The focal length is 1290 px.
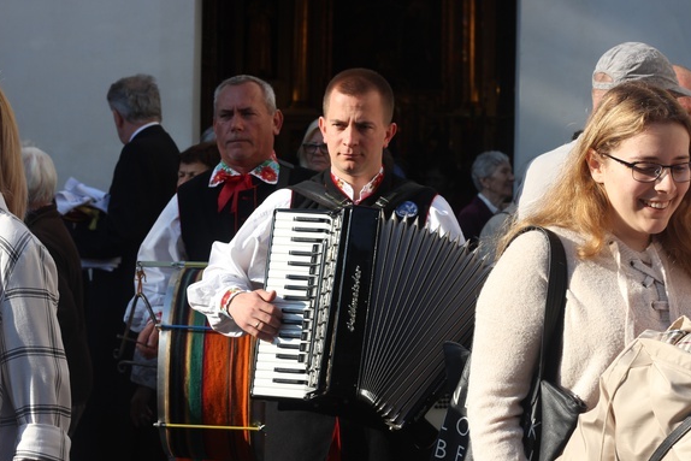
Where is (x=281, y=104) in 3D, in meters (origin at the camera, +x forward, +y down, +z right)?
(11.10, -1.09, -0.55)

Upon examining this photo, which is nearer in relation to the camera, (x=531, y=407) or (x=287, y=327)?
(x=531, y=407)

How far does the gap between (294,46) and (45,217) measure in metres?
5.87

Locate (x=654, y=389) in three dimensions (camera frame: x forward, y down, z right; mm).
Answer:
(2472, 305, 592)

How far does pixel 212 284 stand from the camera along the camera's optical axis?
4.44 metres

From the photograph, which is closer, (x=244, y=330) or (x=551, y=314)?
(x=551, y=314)

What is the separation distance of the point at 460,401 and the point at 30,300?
1.06m

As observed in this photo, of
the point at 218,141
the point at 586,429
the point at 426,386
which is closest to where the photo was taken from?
the point at 586,429

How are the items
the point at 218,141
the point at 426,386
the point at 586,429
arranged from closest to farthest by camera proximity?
the point at 586,429, the point at 426,386, the point at 218,141

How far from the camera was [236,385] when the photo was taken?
4.65m

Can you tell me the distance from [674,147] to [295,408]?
1.68 meters

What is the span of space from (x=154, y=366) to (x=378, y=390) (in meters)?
1.79

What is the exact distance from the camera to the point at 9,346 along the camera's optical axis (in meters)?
2.90

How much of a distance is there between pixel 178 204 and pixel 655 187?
9.77 ft

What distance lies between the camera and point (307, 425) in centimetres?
422

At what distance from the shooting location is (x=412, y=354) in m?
4.05

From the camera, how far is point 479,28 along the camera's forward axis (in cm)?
1089

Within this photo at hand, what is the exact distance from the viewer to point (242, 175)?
5582 millimetres

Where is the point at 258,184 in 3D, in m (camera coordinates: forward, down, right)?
(5.57, -0.20, -0.38)

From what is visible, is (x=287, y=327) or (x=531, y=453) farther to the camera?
(x=287, y=327)

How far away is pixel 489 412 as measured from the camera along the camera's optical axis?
295 cm

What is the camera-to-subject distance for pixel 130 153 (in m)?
6.91

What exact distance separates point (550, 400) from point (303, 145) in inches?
171
